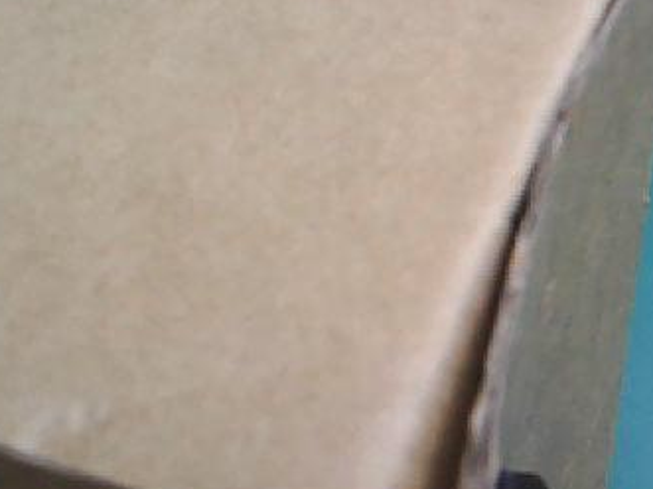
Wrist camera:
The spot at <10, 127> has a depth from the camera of 105 mm.
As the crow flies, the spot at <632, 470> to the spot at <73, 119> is 192 mm.
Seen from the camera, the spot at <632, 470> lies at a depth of 248 mm.
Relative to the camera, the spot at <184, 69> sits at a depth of 106 mm.
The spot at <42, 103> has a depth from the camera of 106 mm.
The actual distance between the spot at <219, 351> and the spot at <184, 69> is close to 34 mm.
